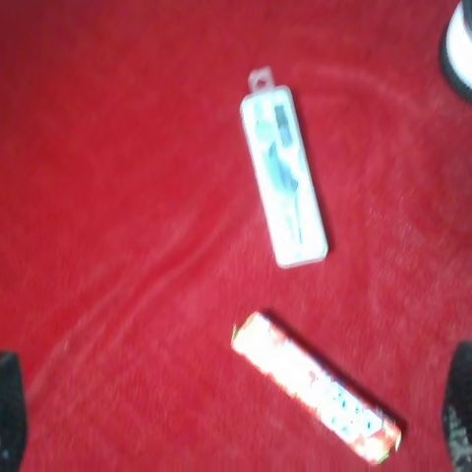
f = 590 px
The object referred to as the candy stick is roughly 13.3 cm long.
A grasp on the candy stick requires a jaw opening of about 3.1 cm.
